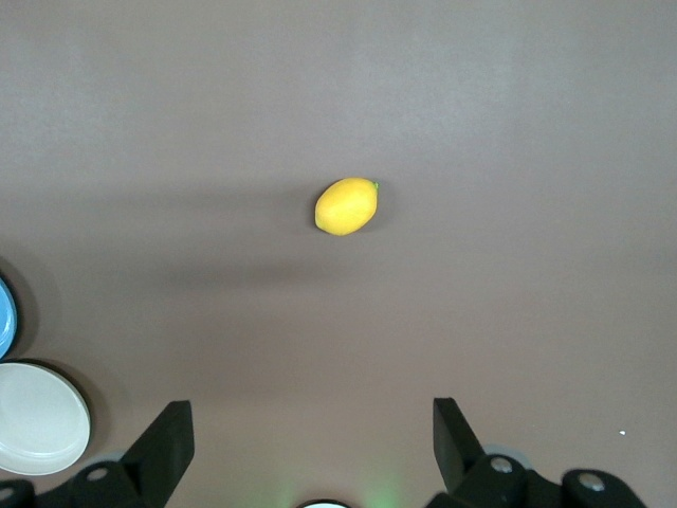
The real-world width of the lemon is close to 3in.
The z-distance from the camera to the beige-pink plate is 25in.
As the crow flies, the beige-pink plate at (37, 418) to the lemon at (345, 206) is 23in.
